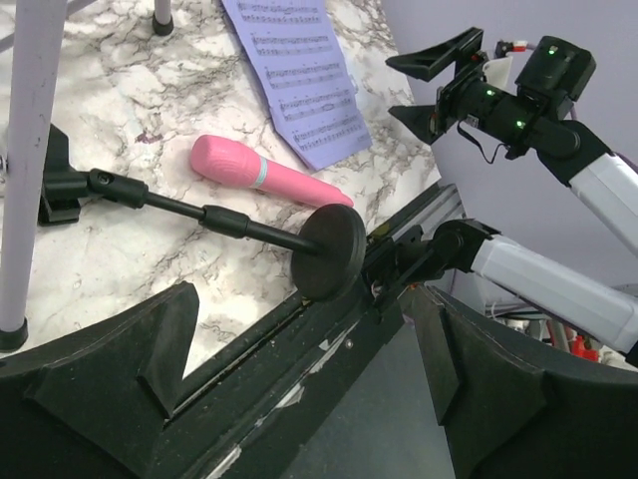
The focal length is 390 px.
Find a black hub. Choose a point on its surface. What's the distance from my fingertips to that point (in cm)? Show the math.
Where the fingertips would meet: pixel (304, 294), depth ≈ 14.9 cm
Black hub: pixel (326, 274), depth ≈ 40.2 cm
Forward = object depth − fingertip depth = 40.2 − 14.9 = 25.3 cm
Right of the fingertips ≈ 1.1 cm
Down from the fingertips ≈ 1.2 cm
Straight-line distance = √(forward² + right² + down²) = √(25.3² + 1.1² + 1.2²) = 25.4 cm
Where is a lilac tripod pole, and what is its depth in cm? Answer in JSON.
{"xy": [38, 19], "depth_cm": 12.4}
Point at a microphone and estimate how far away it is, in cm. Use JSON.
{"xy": [226, 162], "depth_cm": 36.9}
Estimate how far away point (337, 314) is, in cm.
51.0
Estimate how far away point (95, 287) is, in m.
0.30
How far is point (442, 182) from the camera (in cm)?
83.1
